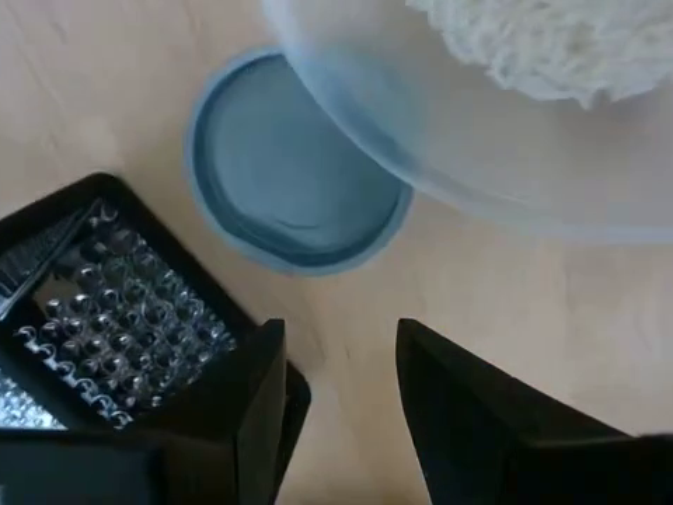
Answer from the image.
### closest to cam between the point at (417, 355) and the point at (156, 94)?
the point at (417, 355)

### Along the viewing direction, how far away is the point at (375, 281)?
around 17.2 centimetres

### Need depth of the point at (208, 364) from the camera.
around 16.3 centimetres

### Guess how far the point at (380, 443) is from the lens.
around 20.9 centimetres

